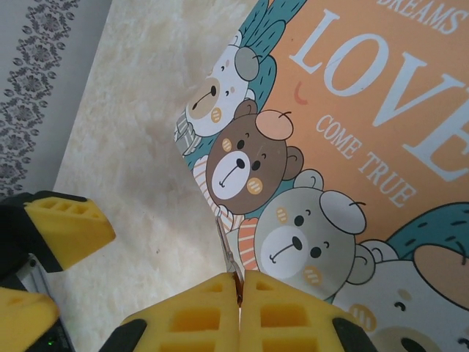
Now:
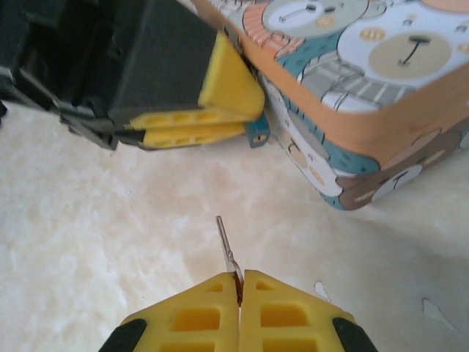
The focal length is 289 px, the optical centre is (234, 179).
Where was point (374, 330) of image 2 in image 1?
out of view
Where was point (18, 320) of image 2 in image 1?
out of view
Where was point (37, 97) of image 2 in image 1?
moved
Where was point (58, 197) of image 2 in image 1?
[125, 291]
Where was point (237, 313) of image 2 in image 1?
on the gripper
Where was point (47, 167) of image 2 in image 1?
[110, 256]
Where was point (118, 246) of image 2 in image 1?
out of view
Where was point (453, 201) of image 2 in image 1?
out of view
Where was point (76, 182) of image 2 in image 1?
[135, 278]
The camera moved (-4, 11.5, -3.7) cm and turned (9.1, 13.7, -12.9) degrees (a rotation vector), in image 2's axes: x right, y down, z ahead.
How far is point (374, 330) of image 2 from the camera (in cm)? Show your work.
In image 1: out of view, so can't triangulate
Depth by eye: about 14.1 cm
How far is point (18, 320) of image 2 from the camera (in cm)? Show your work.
In image 1: out of view, so can't triangulate
Depth by eye: about 24.4 cm
